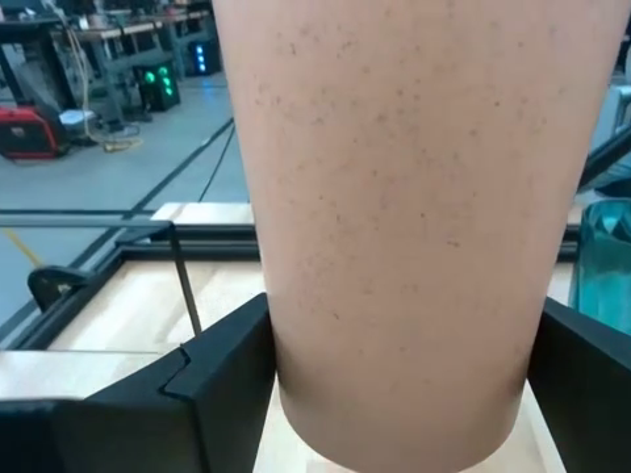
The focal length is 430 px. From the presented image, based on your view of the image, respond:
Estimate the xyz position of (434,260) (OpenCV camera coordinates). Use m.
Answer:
(0.017, 0.004, 0.060)

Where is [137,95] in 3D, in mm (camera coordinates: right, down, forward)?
(-1885, -1511, 4768)

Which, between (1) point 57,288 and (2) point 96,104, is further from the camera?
(2) point 96,104

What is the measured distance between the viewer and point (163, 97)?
15.890ft

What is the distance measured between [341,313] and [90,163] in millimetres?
3968

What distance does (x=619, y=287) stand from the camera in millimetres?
316

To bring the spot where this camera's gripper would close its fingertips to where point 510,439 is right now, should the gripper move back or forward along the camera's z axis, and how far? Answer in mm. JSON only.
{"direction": "forward", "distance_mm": 226}

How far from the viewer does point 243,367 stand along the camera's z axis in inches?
3.13

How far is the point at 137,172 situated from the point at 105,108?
53.53 inches

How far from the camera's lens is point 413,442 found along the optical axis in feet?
0.257

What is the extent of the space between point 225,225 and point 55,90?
4092mm

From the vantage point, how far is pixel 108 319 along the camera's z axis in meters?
0.516

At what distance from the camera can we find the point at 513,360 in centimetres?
7.6

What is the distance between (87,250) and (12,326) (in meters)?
0.561

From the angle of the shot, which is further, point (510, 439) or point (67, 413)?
point (510, 439)

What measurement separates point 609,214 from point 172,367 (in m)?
0.401

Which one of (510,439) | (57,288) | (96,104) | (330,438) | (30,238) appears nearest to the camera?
(330,438)

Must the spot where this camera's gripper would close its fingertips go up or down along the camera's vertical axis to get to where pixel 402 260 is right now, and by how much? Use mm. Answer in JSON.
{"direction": "up", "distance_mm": 17}

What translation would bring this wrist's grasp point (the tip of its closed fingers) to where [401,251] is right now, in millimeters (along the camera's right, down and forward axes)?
(-9, -18, -47)

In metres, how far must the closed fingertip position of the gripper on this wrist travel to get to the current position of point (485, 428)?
0.035

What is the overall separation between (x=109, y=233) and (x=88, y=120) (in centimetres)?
187.7

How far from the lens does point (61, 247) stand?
245.3cm

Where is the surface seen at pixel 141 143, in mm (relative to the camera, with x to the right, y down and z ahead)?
(-1516, -815, 3921)

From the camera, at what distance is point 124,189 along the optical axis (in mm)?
3080

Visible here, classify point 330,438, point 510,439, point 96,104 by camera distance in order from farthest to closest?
point 96,104 > point 510,439 > point 330,438

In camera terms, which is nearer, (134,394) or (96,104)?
(134,394)

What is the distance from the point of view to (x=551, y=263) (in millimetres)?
70
